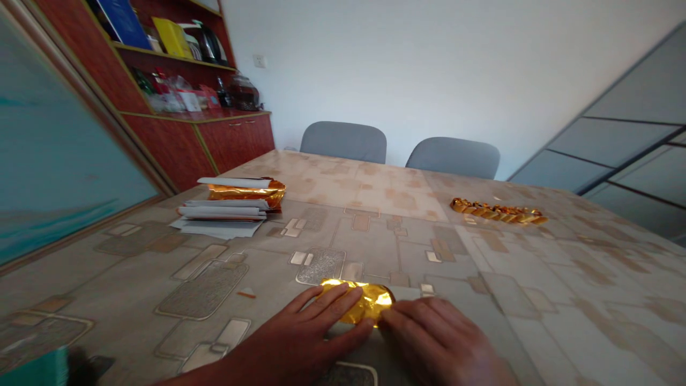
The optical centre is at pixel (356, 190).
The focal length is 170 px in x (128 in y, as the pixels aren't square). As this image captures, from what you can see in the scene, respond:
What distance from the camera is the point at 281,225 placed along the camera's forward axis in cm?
34.1

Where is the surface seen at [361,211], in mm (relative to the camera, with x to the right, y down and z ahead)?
(13, 68, 417)

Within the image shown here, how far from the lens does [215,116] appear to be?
129.1cm

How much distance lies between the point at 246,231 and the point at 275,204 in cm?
8.6

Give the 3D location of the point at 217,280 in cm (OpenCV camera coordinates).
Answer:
(-19.4, 16.7, 23.6)

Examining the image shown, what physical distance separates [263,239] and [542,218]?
68.3cm

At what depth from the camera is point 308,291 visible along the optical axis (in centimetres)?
22.4

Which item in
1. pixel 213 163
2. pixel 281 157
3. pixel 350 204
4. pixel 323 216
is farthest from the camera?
pixel 213 163

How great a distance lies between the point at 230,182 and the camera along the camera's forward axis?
0.35m

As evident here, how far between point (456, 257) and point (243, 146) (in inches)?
63.74

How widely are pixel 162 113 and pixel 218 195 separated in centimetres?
108.9

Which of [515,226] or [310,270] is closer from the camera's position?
[310,270]

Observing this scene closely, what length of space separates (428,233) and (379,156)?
547mm

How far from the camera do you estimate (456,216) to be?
17.99 inches

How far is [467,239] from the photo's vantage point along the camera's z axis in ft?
1.24

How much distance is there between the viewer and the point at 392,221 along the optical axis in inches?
15.67

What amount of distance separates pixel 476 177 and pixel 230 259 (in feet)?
3.02

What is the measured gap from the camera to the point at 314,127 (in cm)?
75.3

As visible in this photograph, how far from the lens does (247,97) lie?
4.383 ft

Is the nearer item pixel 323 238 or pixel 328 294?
pixel 328 294

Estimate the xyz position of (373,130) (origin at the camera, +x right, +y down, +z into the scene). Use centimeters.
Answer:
(7.8, -36.6, 77.6)

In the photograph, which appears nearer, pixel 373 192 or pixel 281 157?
pixel 373 192

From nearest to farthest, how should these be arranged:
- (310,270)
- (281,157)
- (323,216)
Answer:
(310,270)
(323,216)
(281,157)
